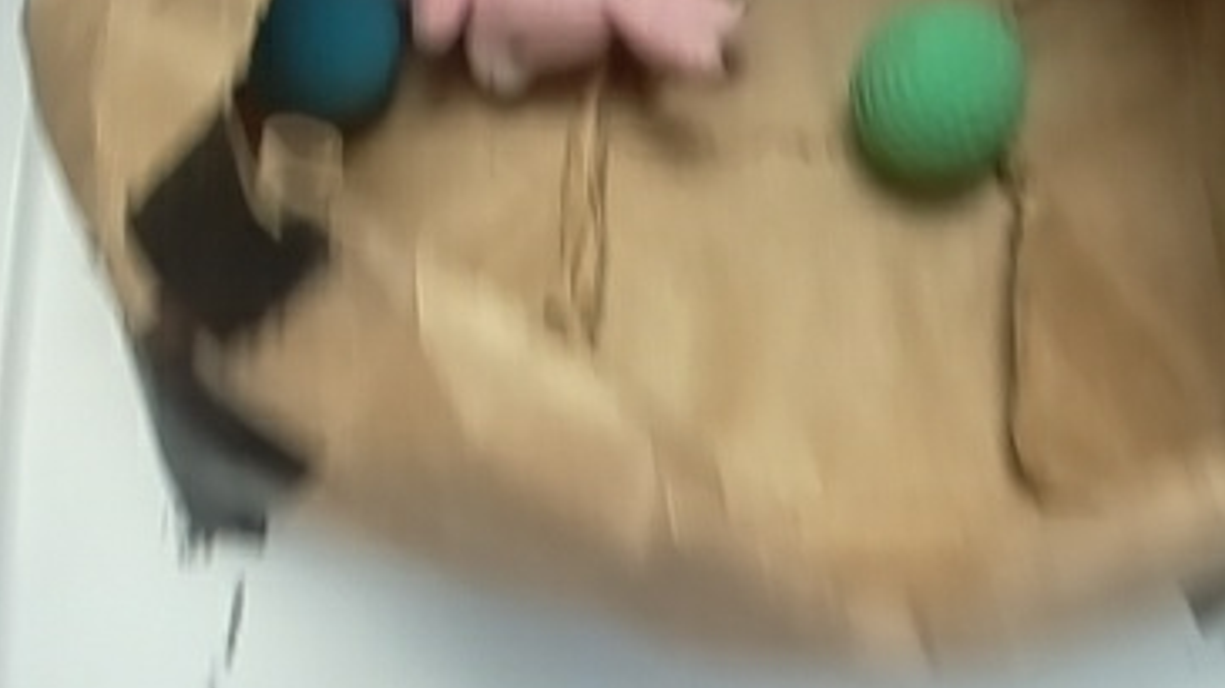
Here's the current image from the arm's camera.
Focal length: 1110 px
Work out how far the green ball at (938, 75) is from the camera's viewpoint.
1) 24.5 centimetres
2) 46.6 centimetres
1) 24.5 centimetres
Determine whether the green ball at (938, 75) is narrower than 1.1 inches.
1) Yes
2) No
2) No
